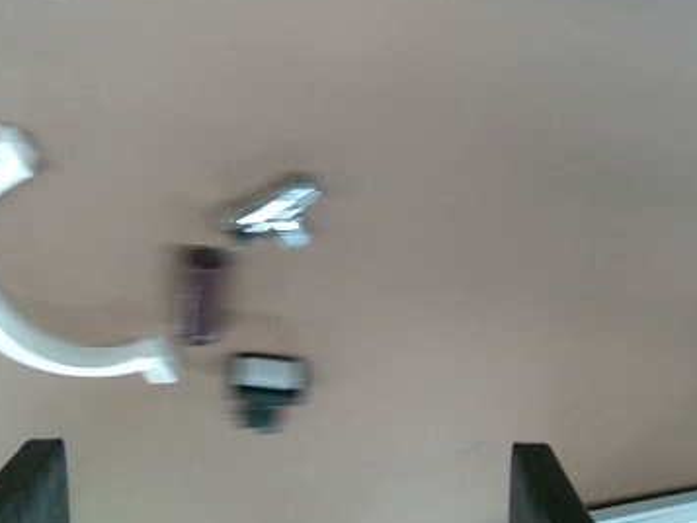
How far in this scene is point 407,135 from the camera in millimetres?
466

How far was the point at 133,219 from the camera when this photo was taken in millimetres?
481

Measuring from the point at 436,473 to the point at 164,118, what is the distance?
354mm

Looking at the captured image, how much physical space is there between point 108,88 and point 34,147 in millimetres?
61

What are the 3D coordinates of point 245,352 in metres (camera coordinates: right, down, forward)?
(-0.073, 0.063, 0.542)

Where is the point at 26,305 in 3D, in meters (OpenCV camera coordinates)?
(-0.217, 0.029, 0.509)

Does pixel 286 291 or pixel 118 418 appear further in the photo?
pixel 118 418

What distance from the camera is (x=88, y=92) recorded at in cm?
43.6

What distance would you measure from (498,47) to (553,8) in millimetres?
38

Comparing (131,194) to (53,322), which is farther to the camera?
(53,322)

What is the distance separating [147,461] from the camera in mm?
587

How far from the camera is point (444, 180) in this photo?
0.48m

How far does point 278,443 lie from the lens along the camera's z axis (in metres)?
0.59

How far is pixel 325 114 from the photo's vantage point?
17.91 inches

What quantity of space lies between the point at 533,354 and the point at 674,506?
0.657ft

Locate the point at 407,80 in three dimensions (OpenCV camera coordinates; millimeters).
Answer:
(35, -108, 448)

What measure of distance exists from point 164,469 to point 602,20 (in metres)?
0.45

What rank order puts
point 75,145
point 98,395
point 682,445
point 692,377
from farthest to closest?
point 682,445, point 692,377, point 98,395, point 75,145

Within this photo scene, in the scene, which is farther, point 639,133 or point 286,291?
point 286,291

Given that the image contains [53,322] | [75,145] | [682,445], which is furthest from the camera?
[682,445]

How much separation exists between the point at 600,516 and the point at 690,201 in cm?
28.5

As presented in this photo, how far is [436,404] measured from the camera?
58.1 centimetres

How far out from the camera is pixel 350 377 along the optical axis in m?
0.56
